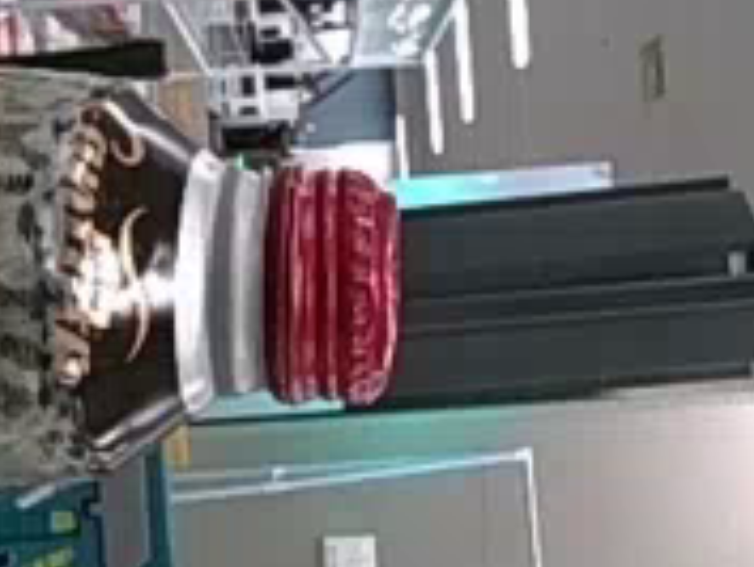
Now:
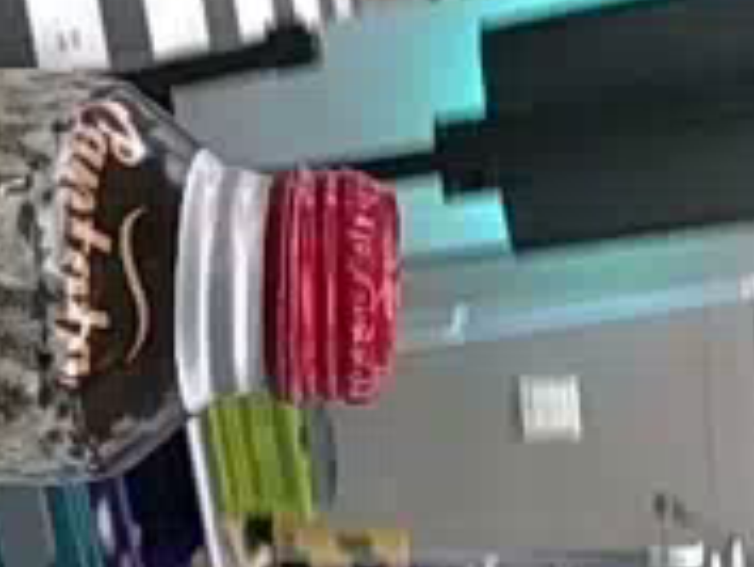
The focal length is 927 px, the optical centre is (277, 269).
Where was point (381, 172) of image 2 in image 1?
hidden
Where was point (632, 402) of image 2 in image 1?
[422, 558]
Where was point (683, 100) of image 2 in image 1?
[488, 292]
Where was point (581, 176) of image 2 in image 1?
[407, 348]
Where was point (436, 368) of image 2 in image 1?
[250, 524]
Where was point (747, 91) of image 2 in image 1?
[534, 289]
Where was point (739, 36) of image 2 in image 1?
[526, 247]
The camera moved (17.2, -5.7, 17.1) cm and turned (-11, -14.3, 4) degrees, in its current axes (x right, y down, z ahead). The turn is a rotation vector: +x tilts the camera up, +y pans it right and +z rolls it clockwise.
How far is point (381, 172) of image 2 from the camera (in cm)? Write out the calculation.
Match in image 1: hidden, so can't triangulate
Depth ~ 126.2 cm
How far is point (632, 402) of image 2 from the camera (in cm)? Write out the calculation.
Match in image 1: (422, 558)
Lens distortion: small
Corrected for the turn = (422, 558) rotated by (11, 14.3, -4) degrees = (678, 366)
Parallax in x = 678 - 632 = 46 px
Pixels from centre = 678 - 277 = 401 px
Depth = (focal length * move right - pixels from centre * move ahead) / parallax = (927 * 17.2 - 401 * 17.1) / 46 = (15944.4 - 6857.1) / 46 = 9087.3 / 46 = 197.5 cm
